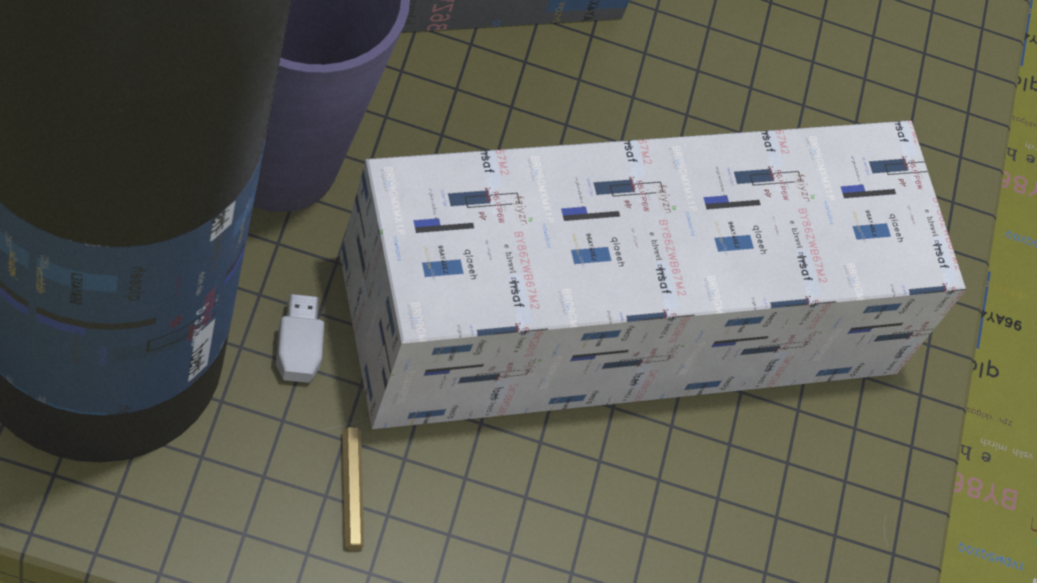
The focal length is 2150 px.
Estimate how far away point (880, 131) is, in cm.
78.4
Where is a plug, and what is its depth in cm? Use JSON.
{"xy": [300, 339], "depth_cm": 76.4}
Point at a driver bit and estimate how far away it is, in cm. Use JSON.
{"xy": [353, 488], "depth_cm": 74.8}
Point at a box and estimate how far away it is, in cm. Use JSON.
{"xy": [642, 270], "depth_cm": 73.6}
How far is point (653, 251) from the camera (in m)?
0.741
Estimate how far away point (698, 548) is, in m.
0.771
